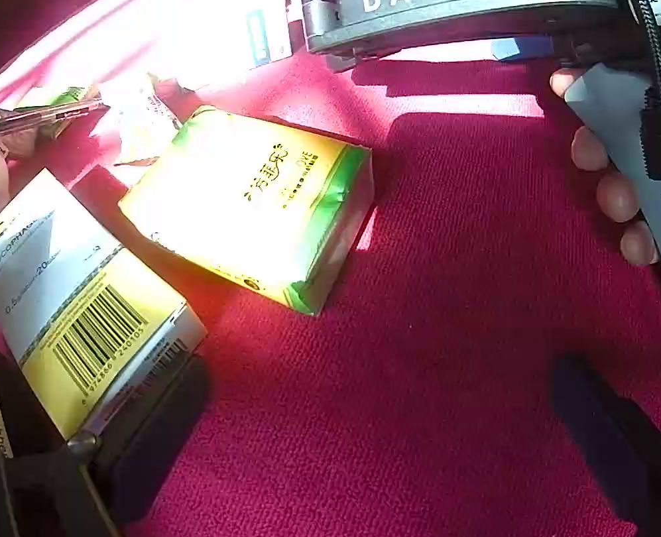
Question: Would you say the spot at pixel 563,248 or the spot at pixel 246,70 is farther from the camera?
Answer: the spot at pixel 246,70

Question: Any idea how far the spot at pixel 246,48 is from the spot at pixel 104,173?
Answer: 11.1 centimetres

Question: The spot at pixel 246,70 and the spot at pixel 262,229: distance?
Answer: 14.4 centimetres

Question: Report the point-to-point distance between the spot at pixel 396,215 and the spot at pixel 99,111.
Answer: 19.8 centimetres

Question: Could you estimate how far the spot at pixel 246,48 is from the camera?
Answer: 21.5 centimetres

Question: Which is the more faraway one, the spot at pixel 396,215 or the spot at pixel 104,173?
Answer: the spot at pixel 104,173

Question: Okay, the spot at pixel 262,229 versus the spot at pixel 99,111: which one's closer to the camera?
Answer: the spot at pixel 262,229

